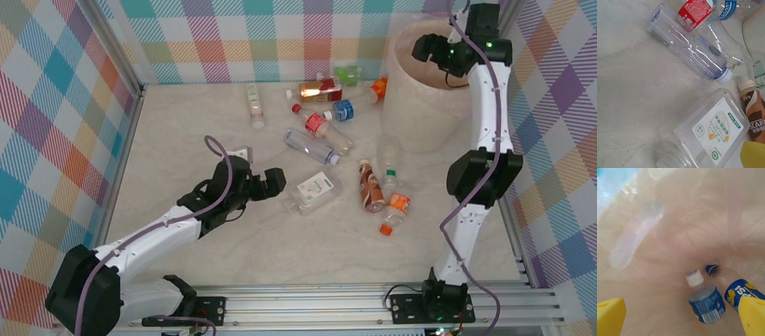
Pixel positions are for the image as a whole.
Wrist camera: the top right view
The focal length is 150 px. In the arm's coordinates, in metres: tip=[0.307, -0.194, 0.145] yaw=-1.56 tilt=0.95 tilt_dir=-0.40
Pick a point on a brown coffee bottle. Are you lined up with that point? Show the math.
Brown coffee bottle: pixel (759, 123)
Going straight down, the gripper lands at: (617, 152)
Error right in the image ≈ 0.258 m
Error up in the image ≈ 0.051 m
Image right, in the arm's axes = (cos(yaw), sin(yaw)) = (cos(-1.56), sin(-1.56)) = (0.011, -1.000)
Image up, in the arm's axes = (-sin(yaw), cos(yaw)) = (1.000, 0.011)
Move = error right × image right + error up × image up = 0.258 × (0.011, -1.000) + 0.051 × (1.000, 0.011) = (0.054, -0.257) m
New position = tip + move = (0.307, -0.194) + (0.054, -0.257) = (0.361, -0.451) m
Distance to move = √(0.054² + (-0.257)²) = 0.263 m
Lined up (within 0.02 m)? 0.263 ≥ 0.02, so no
